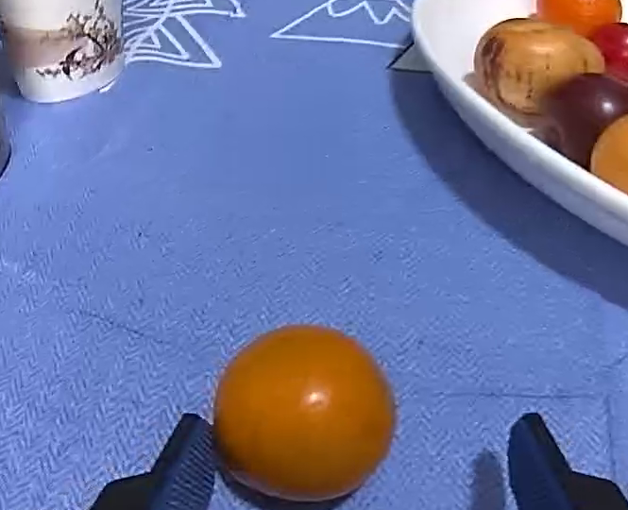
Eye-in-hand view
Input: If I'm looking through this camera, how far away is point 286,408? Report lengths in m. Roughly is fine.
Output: I'd say 0.10 meters.
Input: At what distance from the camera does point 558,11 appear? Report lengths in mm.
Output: Point 558,11 sits about 257 millimeters away.
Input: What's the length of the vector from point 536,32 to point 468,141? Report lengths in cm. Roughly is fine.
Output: 5 centimeters
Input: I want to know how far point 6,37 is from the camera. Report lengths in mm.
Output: Roughly 211 millimeters from the viewpoint.
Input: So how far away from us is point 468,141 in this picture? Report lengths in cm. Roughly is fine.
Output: Roughly 22 centimeters.
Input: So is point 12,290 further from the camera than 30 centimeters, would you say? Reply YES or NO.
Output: NO
